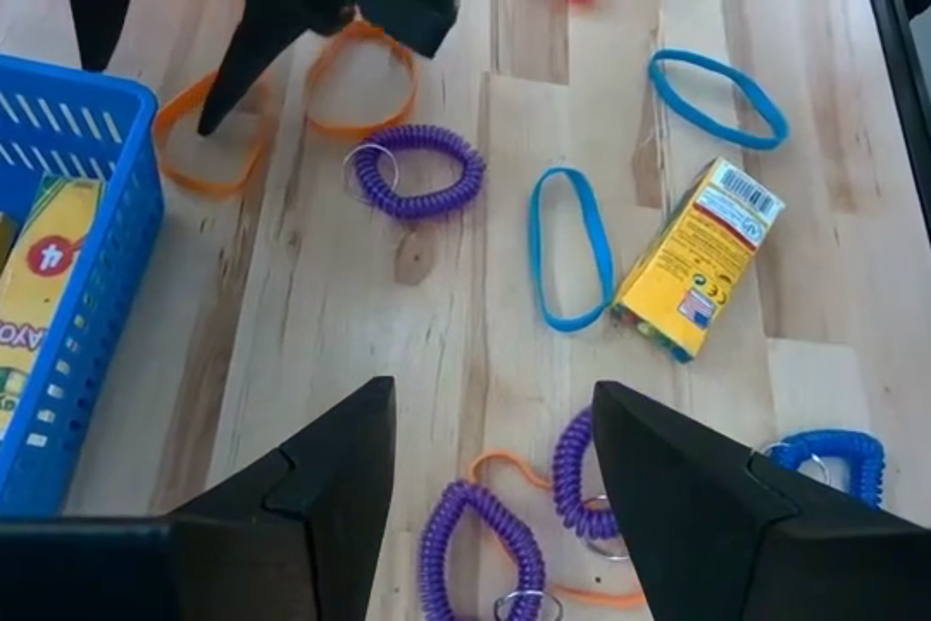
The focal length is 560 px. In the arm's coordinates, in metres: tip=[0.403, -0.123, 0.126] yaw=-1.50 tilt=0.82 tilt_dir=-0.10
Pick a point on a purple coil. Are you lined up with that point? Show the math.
Purple coil: at (483, 552)
Where the gripper would land if lowered straight down: (421, 494)
Offset right in the image ~ 0.023 m
Offset up in the image ~ -0.019 m
Image right, in the arm's axes = (cos(yaw), sin(yaw)) = (cos(-1.50), sin(-1.50)) = (0.071, -0.997)
Image up, in the arm's axes = (-sin(yaw), cos(yaw)) = (0.997, 0.071)
Move = offset right * image right + offset up * image up = 0.023 * (0.071, -0.997) + (-0.019) * (0.997, 0.071) = (-0.017, -0.024) m
New position = tip + move = (0.403, -0.123) + (-0.017, -0.024) = (0.386, -0.147) m
Distance to move = sqrt((-0.017)**2 + (-0.024)**2) = 0.029 m
Lined up (within 0.02 m)? 0.029 >= 0.02, so no
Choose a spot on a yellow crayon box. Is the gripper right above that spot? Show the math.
Yellow crayon box: at (699, 259)
Where the gripper would land if lowered straight down: (421, 494)
Offset right in the image ~ 0.112 m
Offset up in the image ~ 0.093 m
Image right, in the arm's axes = (cos(yaw), sin(yaw)) = (cos(-1.50), sin(-1.50)) = (0.071, -0.997)
Image up, in the arm's axes = (-sin(yaw), cos(yaw)) = (0.997, 0.071)
Move = offset right * image right + offset up * image up = 0.112 * (0.071, -0.997) + 0.093 * (0.997, 0.071) = (0.101, -0.105) m
New position = tip + move = (0.403, -0.123) + (0.101, -0.105) = (0.504, -0.228) m
Distance to move = sqrt(0.101**2 + (-0.105)**2) = 0.146 m
Lined up (within 0.02 m)? 0.146 >= 0.02, so no
